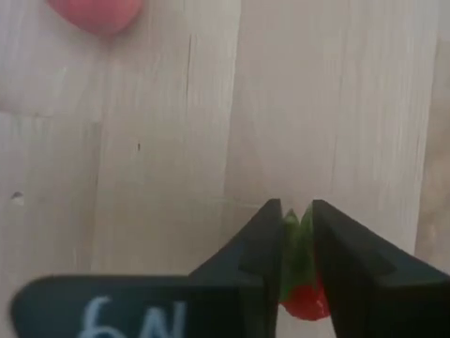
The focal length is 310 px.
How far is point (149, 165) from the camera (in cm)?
11.7
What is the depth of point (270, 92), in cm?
12.7
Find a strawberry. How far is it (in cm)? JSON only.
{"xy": [304, 301], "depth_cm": 10.4}
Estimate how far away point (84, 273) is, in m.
0.113
